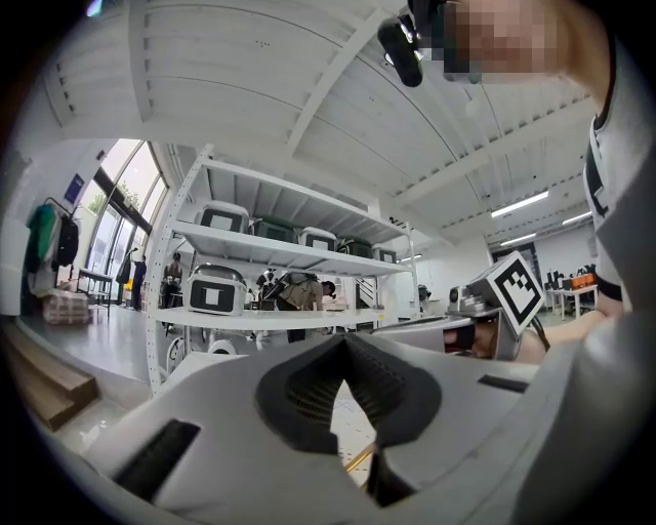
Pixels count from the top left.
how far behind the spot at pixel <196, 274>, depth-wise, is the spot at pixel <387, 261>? Approximately 3 feet.
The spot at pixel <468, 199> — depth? Approximately 8 feet.
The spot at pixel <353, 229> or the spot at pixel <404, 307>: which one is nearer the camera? The spot at pixel <353, 229>.
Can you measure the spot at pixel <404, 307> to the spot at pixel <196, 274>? Approximately 18 feet.
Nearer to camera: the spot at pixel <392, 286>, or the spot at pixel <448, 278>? The spot at pixel <392, 286>.
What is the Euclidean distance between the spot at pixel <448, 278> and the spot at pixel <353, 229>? Approximately 14 feet.
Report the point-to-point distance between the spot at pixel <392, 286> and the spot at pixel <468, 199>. Approximately 8 feet.
